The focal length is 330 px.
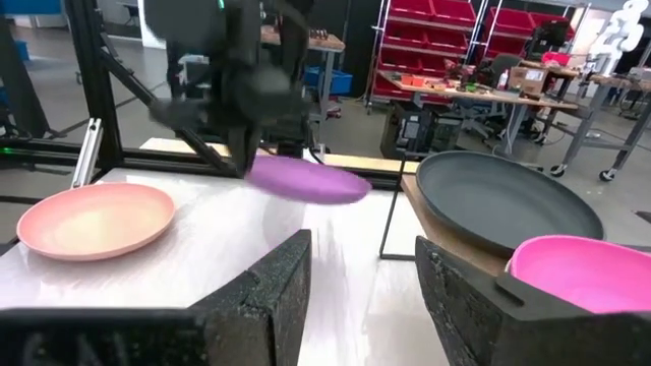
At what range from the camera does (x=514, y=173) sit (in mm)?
432

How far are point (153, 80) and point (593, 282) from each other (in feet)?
13.325

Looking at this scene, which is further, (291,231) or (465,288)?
(291,231)

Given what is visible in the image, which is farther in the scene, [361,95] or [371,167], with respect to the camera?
[361,95]

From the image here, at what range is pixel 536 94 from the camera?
123.72 inches

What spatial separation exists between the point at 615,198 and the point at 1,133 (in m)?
3.857

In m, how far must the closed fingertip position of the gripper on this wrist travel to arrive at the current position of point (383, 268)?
0.409

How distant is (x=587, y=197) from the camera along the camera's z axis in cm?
279.8

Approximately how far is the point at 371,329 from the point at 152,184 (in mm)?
483

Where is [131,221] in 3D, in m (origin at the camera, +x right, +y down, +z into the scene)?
(-0.306, 0.057, 0.513)

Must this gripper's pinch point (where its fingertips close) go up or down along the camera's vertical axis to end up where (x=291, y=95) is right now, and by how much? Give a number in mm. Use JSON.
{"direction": "up", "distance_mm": 109}

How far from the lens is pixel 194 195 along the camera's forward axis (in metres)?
0.607

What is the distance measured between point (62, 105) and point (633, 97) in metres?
6.981

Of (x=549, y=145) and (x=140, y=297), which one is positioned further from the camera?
(x=549, y=145)

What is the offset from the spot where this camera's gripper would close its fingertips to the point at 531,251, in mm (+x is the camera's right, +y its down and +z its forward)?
(144, 32, 138)

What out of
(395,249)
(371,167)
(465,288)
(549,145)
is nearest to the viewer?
(465,288)

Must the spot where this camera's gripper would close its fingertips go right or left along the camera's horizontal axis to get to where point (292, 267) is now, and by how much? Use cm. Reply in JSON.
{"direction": "left", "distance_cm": 1.9}

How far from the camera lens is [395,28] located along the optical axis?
148.79 inches

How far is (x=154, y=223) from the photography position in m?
0.510

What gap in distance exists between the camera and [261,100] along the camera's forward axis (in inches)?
12.86

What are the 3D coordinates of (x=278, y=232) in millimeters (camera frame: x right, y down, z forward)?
(-80, 78, 543)

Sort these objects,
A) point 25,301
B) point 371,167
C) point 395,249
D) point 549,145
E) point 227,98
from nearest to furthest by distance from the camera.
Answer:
1. point 227,98
2. point 25,301
3. point 395,249
4. point 371,167
5. point 549,145

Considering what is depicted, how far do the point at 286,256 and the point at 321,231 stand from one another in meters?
0.479

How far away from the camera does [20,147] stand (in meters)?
0.654

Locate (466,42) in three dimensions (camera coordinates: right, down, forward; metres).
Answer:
(1.614, -1.649, 3.780)

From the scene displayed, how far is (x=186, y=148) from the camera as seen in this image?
76.9 centimetres

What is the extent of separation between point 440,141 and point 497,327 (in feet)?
10.374
